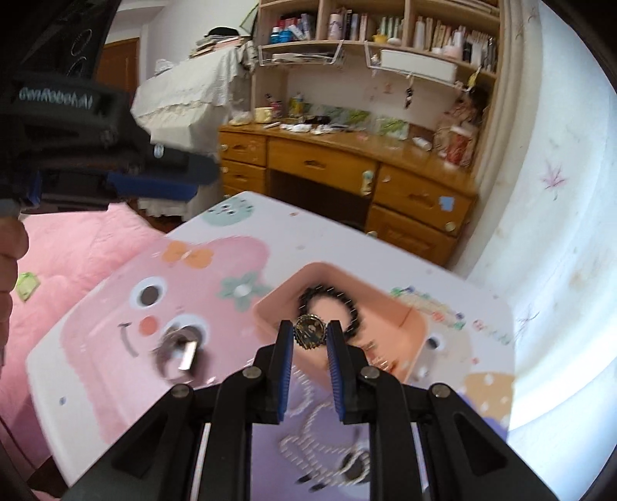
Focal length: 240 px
Query: Is the spot at (402, 161) nearer than 100 centimetres to the camera or not?
A. Yes B. No
Result: A. Yes
Query: Where along the depth axis is the spot at (135, 160), counting from the camera?
A. 8.0 centimetres B. 4.0 centimetres C. 32.5 centimetres D. 16.2 centimetres
Result: A. 8.0 centimetres
Query: need distance the spot at (352, 66) to the spot at (135, 160)
A. 353.7 centimetres B. 568.6 centimetres C. 220.1 centimetres D. 136.9 centimetres
Result: D. 136.9 centimetres
Query: From the camera, how far is the spot at (159, 296)?
A. 30.4 centimetres B. 65.0 centimetres
Result: A. 30.4 centimetres
Query: How do the spot at (352, 66) and the spot at (122, 363) compare, which is closer to the camera?
A. the spot at (122, 363) B. the spot at (352, 66)
Result: A. the spot at (122, 363)
